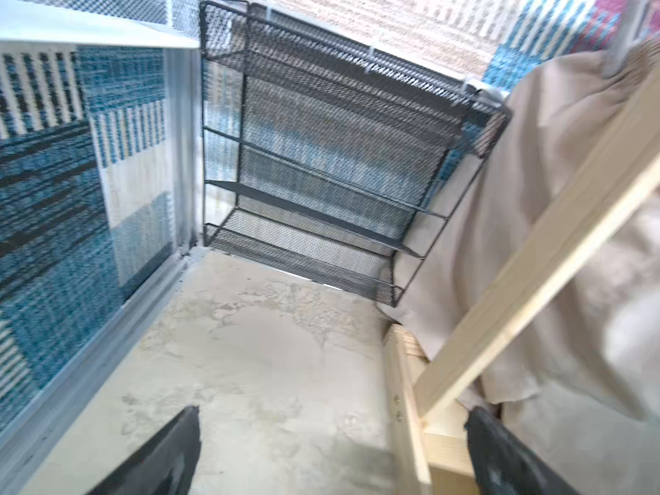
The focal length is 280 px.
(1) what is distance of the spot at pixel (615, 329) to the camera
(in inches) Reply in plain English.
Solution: The spot at pixel (615, 329) appears at a camera distance of 8.3 inches.
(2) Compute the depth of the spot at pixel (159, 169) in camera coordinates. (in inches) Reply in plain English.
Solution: The spot at pixel (159, 169) lies at roughly 18.2 inches from the camera.
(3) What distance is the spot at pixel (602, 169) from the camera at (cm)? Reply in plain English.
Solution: In camera coordinates, the spot at pixel (602, 169) has a depth of 18.8 centimeters.
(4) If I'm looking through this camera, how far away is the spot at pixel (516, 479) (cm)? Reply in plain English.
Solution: From the viewpoint of this photo, the spot at pixel (516, 479) is 7.1 centimeters away.
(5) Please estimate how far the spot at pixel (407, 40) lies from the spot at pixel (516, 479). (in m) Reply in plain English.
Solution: A string stretched from the spot at pixel (407, 40) to the spot at pixel (516, 479) would measure 0.441 meters.
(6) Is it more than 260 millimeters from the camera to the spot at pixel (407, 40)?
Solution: Yep
